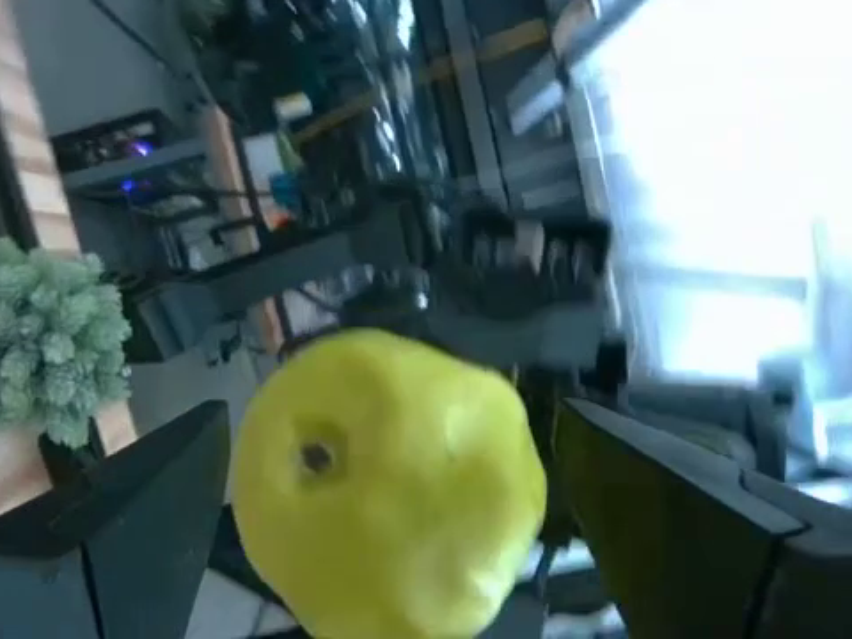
In this image, the depth of the apple @ (389, 478) is roughly 9.8 cm.
Lining the jaws up with the apple @ (389, 478) requires a translation of 0.3 cm left and 0.3 cm down.
